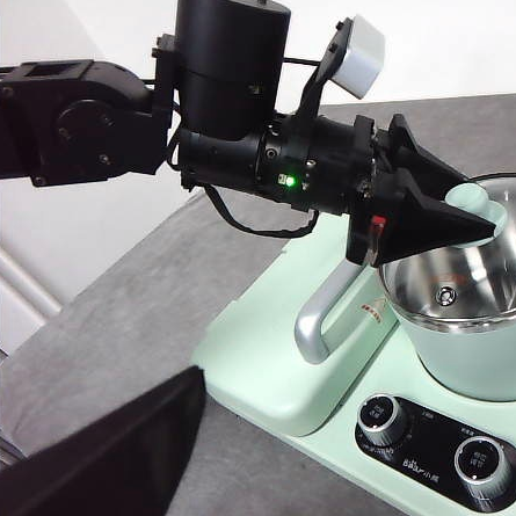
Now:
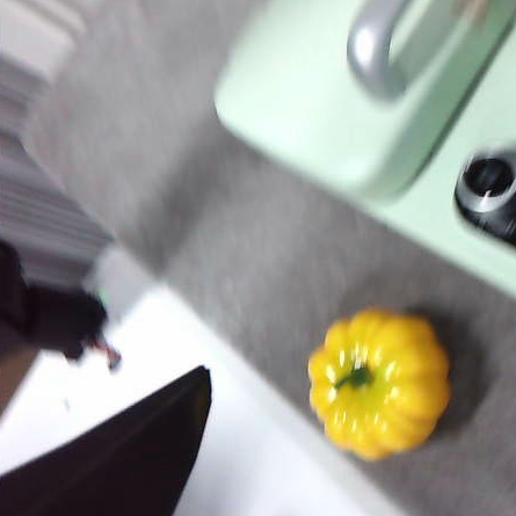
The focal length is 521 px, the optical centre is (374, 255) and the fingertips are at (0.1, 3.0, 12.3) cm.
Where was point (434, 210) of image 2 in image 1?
[339, 440]
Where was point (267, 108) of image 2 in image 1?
[233, 364]
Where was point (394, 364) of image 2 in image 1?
out of view
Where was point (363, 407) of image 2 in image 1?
out of view
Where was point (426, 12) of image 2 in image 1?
[345, 312]
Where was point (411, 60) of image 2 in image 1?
[333, 339]
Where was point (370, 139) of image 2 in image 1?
[302, 385]
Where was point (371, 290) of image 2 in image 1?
out of view
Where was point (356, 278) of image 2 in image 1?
[275, 510]
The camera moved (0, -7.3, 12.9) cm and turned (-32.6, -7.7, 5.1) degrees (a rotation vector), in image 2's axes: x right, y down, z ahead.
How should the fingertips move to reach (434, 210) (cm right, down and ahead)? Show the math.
In image 1: (339, 440)
Lens distortion: small
Corrected for the turn = (339, 440) rotated by (32.6, 7.7, -5.1) degrees = (414, 133)
Shift in y = 133 - 210 = -77 px
Pixels from centre = 133 - 255 = -122 px
Depth = (focal length * move down - pixels from centre * move ahead) / shift = (521 * (-7.3) - (-122) * 12.9) / (-77) = (-3803.3 - (-1573.8)) / (-77) = -2229.5 / (-77) = 29.0 cm
Right of the camera = (x - centre x) * depth / focal length = (434 - 374) * 29.0 / 521 = 3.3 cm
Down from the camera = (y - centre y) * depth / focal length = (210 - 255) * 29.0 / 521 = -2.5 cm
From the fingertips = (right, down, depth) - fingertips = (3.3, -2.5, 29.0) - (0.1, 3.0, 12.3) = (3.2, -5.5, 16.7) cm
Would closing now pinch that exact spot? no
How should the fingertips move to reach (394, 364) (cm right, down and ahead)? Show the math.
In image 1: out of view, so can't triangulate
Estimated depth: about 27.7 cm
Right of the camera = (x - centre x) * depth / focal length = (394 - 374) * 27.7 / 521 = 1.1 cm
Down from the camera = (y - centre y) * depth / focal length = (364 - 255) * 27.7 / 521 = 5.8 cm
From the fingertips = (right, down, depth) - fingertips = (1.1, 5.8, 27.7) - (0.1, 3.0, 12.3) = (1.0, 2.8, 15.4) cm
Would closing now pinch that exact spot? no
